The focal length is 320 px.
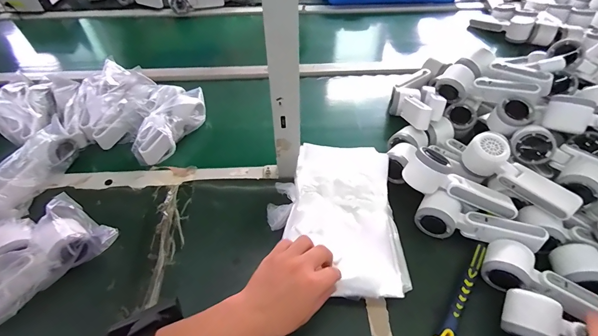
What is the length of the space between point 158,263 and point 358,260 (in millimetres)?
293

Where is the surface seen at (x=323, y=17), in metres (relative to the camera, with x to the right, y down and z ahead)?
(0.083, -0.516, 1.108)

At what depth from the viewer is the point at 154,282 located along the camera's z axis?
1.537 feet

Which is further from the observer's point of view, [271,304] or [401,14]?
[401,14]

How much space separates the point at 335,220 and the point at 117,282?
330mm

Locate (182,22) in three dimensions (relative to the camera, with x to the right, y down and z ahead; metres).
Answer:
(-0.390, -0.490, 1.086)

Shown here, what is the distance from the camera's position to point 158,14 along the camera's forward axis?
1033 millimetres

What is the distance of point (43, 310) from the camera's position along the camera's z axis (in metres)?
0.45

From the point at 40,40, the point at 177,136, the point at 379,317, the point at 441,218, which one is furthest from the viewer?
the point at 40,40

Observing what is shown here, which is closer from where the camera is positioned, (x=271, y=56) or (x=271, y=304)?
(x=271, y=304)

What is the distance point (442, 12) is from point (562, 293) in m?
0.95

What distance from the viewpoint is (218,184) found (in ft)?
1.81

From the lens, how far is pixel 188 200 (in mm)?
542

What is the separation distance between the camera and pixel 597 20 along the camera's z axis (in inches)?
35.88

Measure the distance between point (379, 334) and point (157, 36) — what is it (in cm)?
115.7

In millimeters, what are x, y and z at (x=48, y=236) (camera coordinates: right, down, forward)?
(-358, 98, 462)

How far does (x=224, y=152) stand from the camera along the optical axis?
0.74 metres

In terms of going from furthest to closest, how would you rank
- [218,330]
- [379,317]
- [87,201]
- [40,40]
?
[40,40], [87,201], [379,317], [218,330]

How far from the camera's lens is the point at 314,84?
826 mm

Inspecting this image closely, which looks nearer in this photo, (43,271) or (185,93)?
(43,271)

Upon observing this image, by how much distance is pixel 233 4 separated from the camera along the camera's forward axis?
3.552ft

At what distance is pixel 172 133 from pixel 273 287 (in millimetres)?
401

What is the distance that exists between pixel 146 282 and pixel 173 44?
984mm
